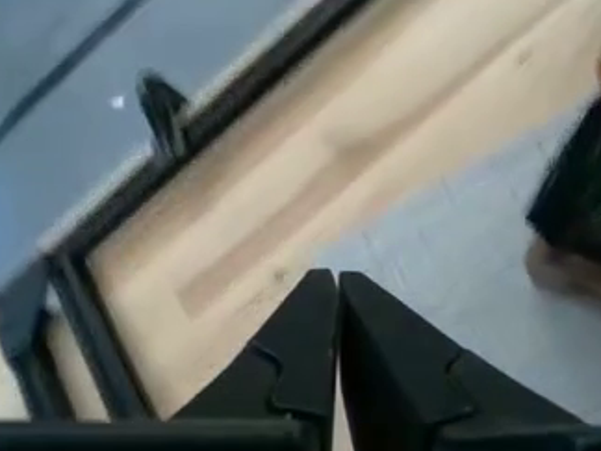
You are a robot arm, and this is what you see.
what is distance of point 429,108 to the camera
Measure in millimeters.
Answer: 373 mm.
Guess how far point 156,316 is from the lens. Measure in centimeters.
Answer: 41.0 cm from the camera.
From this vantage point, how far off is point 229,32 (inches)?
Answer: Somewhere near 68.7 in.
